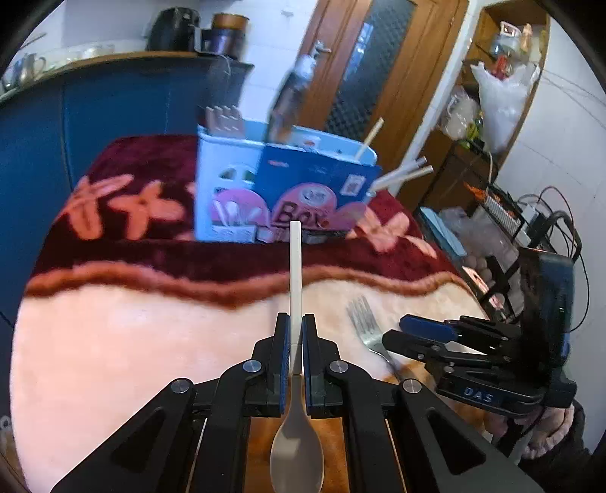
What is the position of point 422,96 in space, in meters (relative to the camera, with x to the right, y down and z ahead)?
(0.773, -1.013, 1.042)

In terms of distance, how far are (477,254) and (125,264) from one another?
0.772 meters

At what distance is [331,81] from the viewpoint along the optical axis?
1.112 meters

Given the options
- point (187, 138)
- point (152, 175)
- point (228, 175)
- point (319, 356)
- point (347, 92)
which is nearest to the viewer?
point (319, 356)

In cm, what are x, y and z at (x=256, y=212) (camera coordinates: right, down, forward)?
(-3.7, -4.3, 20.6)

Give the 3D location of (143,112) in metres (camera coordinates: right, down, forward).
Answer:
(-0.519, -0.495, 0.538)

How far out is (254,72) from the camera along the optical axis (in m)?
1.120

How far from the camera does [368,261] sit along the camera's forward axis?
272 mm

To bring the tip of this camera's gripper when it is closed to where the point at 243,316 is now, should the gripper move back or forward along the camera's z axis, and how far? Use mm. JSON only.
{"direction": "forward", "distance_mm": 45}

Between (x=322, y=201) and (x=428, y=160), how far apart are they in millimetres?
1220

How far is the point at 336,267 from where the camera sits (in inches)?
9.72

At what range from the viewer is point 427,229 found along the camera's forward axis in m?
0.579

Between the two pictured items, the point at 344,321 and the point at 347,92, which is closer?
the point at 344,321

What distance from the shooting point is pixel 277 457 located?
0.282 feet

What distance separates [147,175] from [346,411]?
1.161 ft

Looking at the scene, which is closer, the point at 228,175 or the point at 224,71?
the point at 224,71

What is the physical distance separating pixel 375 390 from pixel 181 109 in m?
1.085

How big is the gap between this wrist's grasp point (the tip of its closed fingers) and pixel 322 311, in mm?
75

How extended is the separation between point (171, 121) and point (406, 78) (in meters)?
1.328

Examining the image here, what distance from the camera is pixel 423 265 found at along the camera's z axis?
0.995 feet

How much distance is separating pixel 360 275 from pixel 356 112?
4.580 ft

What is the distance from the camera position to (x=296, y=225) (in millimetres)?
147

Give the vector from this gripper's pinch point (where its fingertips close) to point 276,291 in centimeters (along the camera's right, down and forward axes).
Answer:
(-1.8, -0.7, 7.2)

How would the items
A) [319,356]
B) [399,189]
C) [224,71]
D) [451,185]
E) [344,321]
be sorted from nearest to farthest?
1. [319,356]
2. [224,71]
3. [344,321]
4. [451,185]
5. [399,189]

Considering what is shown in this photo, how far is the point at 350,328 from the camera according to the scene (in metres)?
0.198

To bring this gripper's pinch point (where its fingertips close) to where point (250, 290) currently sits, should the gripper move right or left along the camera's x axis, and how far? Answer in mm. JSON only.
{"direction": "left", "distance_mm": 40}

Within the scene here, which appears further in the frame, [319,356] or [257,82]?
[257,82]
